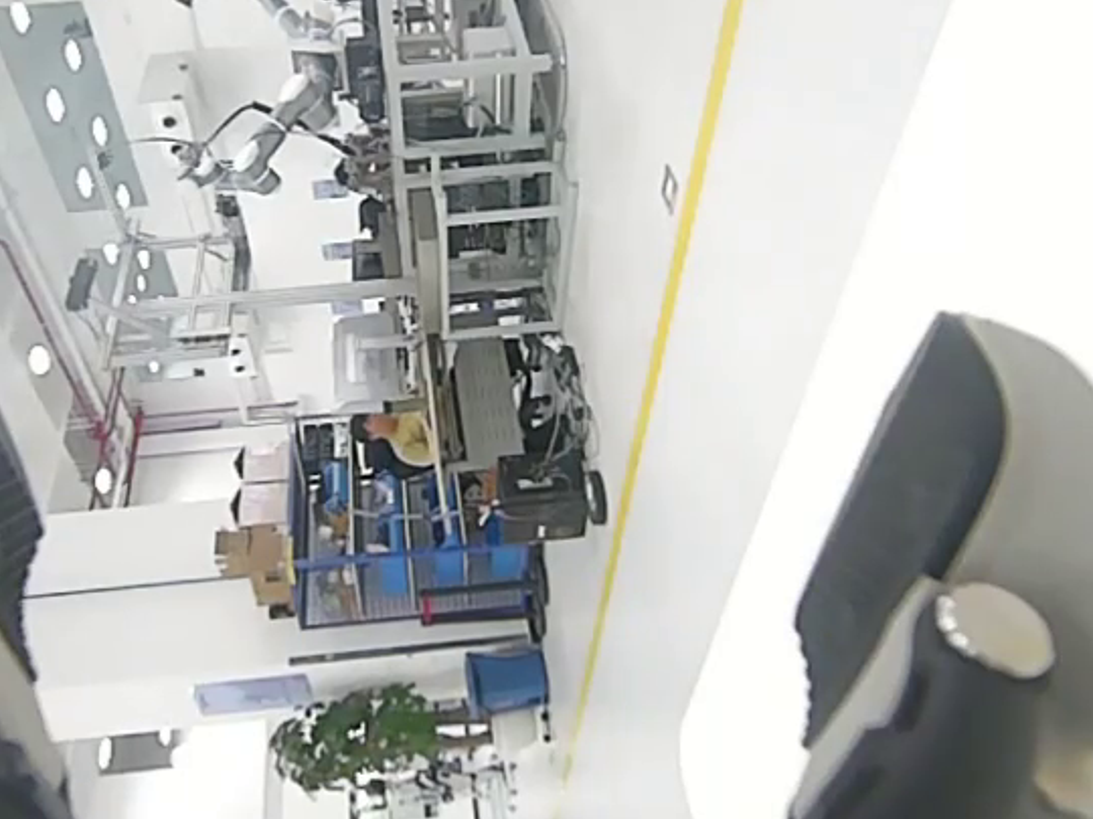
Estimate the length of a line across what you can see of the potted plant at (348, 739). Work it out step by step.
True size ≈ 109.6 cm
Endpoints: (274, 763), (434, 712)
Size in pixels = √((434 - 274)² + (763 - 712)²) = 168 px
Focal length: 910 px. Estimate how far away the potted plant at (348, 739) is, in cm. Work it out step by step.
Distance from the camera = focal length · true size / size in pixels = 910 · 109.6 / 168 = 593.7 cm
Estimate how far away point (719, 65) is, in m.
2.32
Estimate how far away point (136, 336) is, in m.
4.76
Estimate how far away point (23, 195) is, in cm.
727.6
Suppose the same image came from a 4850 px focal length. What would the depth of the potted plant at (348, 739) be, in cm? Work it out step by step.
Distance from the camera = focal length · true size / size in pixels = 4850 · 109.6 / 168 = 3164.0 cm
